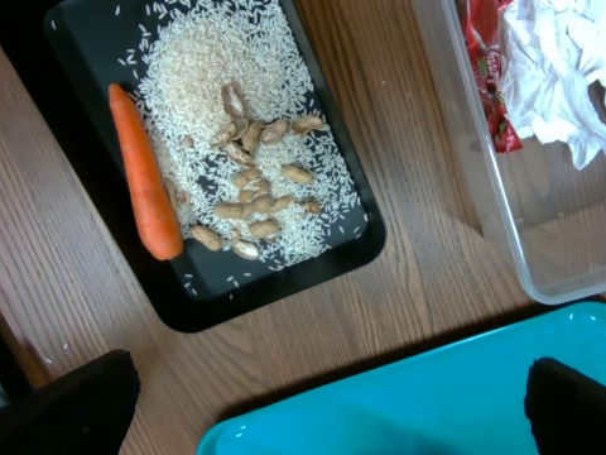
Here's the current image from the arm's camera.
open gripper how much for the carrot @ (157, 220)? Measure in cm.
about 2.3 cm

